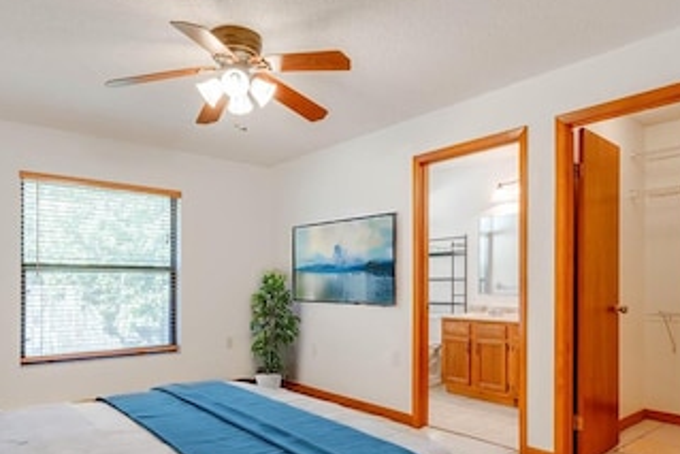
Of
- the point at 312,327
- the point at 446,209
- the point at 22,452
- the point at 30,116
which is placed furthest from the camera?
the point at 446,209

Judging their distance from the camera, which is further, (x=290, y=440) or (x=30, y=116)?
(x=30, y=116)

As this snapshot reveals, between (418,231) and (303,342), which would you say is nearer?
(418,231)

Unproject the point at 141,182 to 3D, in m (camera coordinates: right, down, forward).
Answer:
(-1.94, -0.40, 4.90)

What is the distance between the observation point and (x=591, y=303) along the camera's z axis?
3.75 m

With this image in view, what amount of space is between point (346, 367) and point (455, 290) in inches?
78.3

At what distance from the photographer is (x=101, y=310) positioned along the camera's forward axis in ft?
15.1

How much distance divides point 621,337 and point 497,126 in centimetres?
208

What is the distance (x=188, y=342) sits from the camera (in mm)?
5049

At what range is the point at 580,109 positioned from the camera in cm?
356

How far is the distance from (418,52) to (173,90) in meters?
1.65

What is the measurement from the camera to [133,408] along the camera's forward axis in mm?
2568

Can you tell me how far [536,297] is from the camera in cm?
369

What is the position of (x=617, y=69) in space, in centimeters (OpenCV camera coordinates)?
(160, -90, 343)

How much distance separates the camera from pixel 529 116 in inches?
151

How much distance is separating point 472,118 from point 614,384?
2245mm

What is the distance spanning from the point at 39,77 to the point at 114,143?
4.68 ft

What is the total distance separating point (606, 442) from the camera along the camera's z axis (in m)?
3.82

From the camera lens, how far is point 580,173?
12.2 ft

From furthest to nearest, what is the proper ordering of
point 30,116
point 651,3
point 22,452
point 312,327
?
point 312,327 > point 30,116 > point 651,3 > point 22,452

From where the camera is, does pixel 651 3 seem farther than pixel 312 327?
No

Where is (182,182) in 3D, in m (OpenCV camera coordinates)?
(-1.63, -0.42, 5.19)

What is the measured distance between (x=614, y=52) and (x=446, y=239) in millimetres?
3261
